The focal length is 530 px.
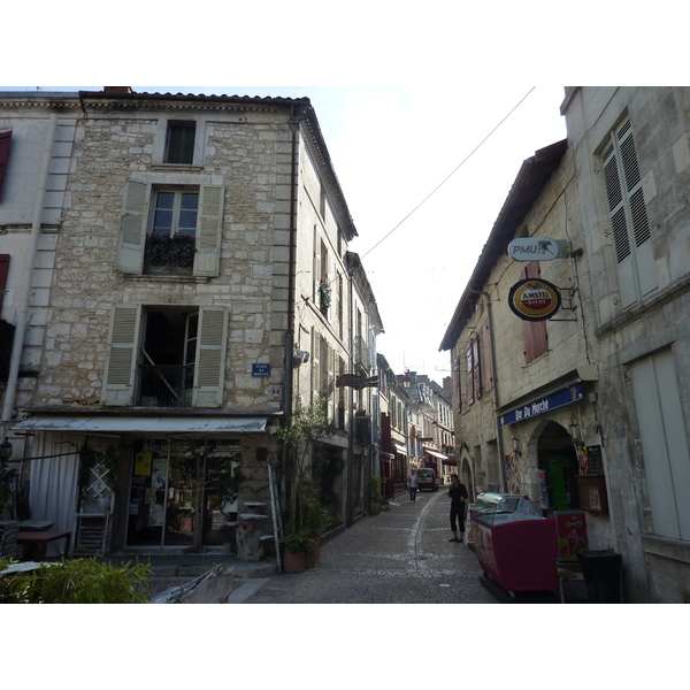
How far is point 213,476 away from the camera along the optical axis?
9523 millimetres

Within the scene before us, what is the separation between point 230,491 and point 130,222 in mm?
5435

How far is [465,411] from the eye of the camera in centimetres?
1788

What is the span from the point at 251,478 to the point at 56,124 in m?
8.12

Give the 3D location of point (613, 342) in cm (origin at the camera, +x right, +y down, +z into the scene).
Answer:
(323, -3, 636)

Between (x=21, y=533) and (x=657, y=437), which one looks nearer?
(x=657, y=437)

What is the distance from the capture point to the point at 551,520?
5.99 m

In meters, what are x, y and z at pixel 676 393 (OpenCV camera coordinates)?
(3.25, 0.48, 5.17)

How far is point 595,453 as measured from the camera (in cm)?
696

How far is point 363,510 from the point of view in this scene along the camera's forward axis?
17.6 meters

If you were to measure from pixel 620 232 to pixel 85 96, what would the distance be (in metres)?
10.2

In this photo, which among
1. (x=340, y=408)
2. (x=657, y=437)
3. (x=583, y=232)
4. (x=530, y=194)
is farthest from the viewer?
(x=340, y=408)

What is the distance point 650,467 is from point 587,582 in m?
1.44

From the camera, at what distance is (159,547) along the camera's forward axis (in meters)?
9.34

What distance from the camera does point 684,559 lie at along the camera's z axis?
4875 mm

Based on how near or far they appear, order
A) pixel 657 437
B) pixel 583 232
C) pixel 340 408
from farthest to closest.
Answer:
pixel 340 408, pixel 583 232, pixel 657 437

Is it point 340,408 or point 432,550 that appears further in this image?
point 340,408

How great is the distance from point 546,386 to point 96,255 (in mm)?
8463

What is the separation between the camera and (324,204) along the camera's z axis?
13.8m

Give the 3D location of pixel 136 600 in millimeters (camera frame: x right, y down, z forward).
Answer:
(-1279, 1568, 3234)

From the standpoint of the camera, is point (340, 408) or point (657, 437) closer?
point (657, 437)

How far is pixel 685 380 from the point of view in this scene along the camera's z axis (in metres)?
4.89

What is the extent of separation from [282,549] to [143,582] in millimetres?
5397
